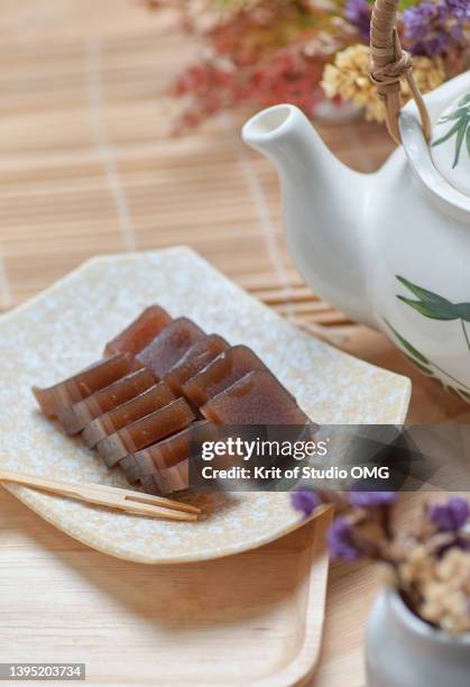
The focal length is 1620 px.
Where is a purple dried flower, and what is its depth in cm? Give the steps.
Position in the image: (371, 498)
Endpoints: (349, 500), (396, 497)
Span in the image = √((396 − 349)² + (500 − 497)²) = 47 px
Actual span ≈ 1.4 cm
Distance from the camera = focal length × actual span ÷ span in the image = 1620 × 1.4 ÷ 47 = 48.3 cm
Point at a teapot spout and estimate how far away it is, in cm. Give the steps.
Position in the image: (319, 208)
Endpoints: (276, 107), (368, 324)
Span in the image = √((368 − 276)² + (324 − 107)²) = 236 px
Actual span ≈ 9.4 cm
Distance from the camera = focal length × actual span ÷ span in the image = 1620 × 9.4 ÷ 236 = 64.5 cm
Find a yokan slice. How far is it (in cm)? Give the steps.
Position in the image: (255, 403)
Endpoints: (201, 409), (296, 403)
Span in the image = √((296 − 201)² + (409 − 403)²) = 95 px
Actual span ≈ 3.7 cm
Distance from the camera = focal length × actual span ÷ span in the image = 1620 × 3.7 ÷ 95 = 63.1 cm
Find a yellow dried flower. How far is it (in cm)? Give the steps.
Position in the image: (361, 85)
Endpoints: (321, 82), (444, 78)
Span in the image = √((444 − 321)² + (82 − 78)²) = 123 px
Actual span ≈ 5.0 cm
Distance from the camera = focal length × actual span ÷ span in the image = 1620 × 5.0 ÷ 123 = 65.9 cm
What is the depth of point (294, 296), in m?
0.756
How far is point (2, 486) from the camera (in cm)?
63.1
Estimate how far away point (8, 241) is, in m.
0.801
